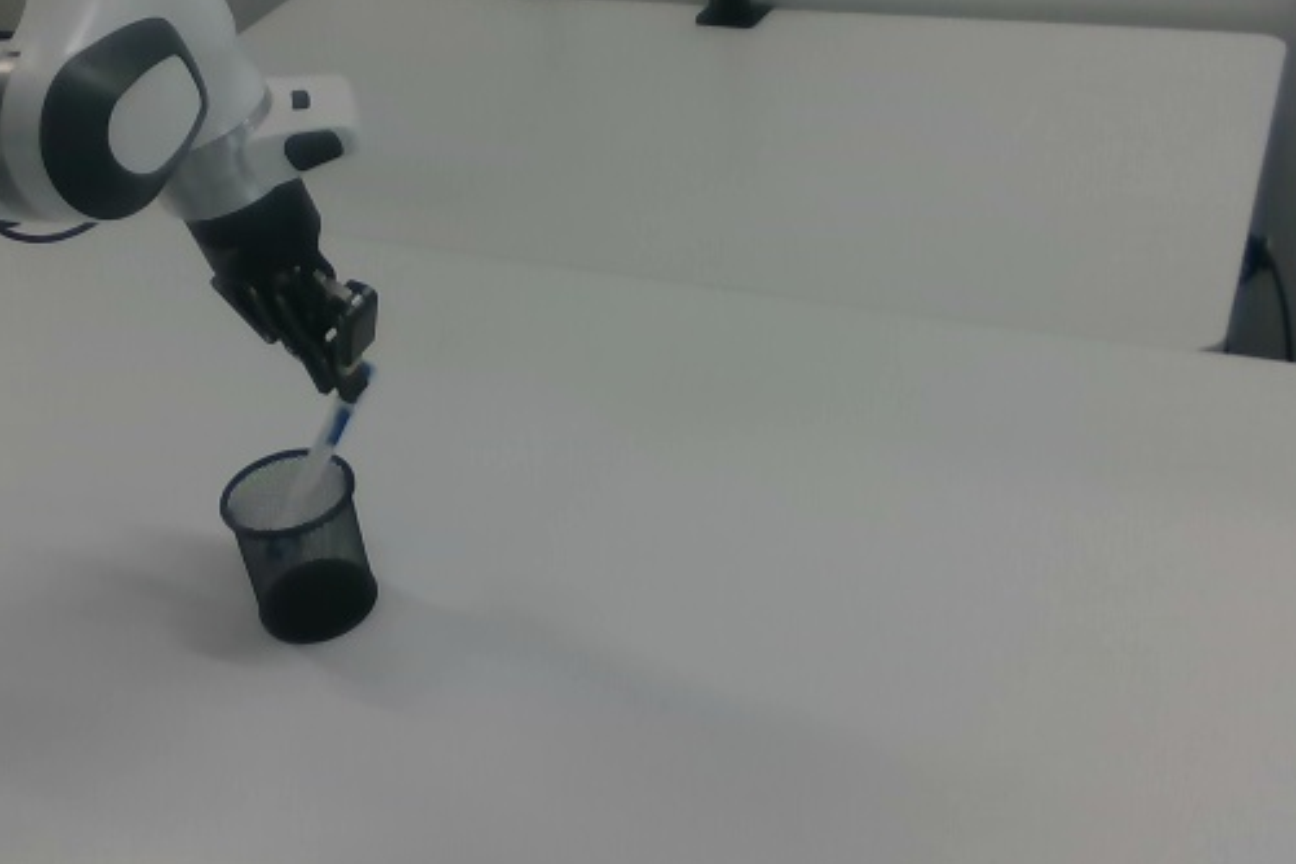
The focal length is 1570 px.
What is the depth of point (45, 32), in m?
0.79
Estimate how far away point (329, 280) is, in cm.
96.3
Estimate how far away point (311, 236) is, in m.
0.95
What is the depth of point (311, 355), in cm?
103.9
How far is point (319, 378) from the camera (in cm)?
104.9
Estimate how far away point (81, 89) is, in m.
0.78
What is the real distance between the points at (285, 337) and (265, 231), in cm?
11.5
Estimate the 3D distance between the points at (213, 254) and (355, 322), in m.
0.09
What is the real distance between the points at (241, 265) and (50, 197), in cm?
16.7
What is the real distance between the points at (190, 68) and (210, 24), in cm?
3.6
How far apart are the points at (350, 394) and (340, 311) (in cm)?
9.6
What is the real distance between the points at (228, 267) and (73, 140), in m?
0.18
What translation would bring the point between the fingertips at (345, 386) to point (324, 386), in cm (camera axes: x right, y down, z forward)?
-1.4, 0.0, 0.0
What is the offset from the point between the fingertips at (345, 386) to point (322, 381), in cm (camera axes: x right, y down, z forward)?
-1.5, -0.4, -0.2
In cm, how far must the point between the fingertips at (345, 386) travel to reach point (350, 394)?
2.1
